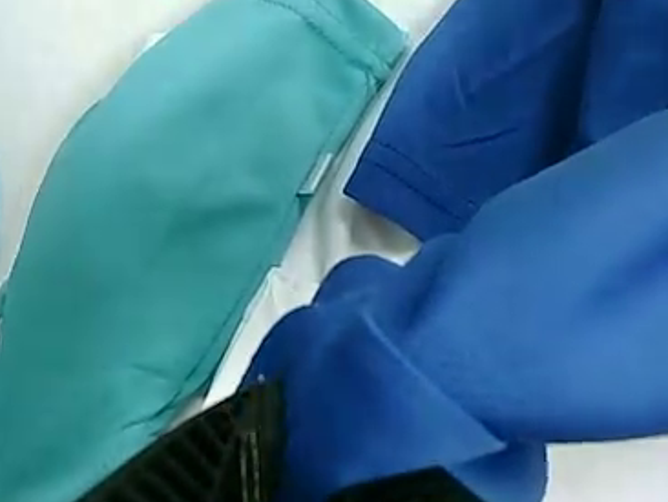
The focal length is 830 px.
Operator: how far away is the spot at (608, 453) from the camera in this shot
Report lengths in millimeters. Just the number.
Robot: 270
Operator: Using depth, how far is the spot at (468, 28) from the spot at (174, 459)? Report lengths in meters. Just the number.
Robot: 0.18
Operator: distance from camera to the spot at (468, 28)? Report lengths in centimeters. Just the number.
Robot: 25
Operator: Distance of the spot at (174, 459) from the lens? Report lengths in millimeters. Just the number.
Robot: 109
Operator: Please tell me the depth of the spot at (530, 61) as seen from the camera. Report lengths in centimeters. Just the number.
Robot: 25
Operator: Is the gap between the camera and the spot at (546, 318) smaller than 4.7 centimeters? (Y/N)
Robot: N
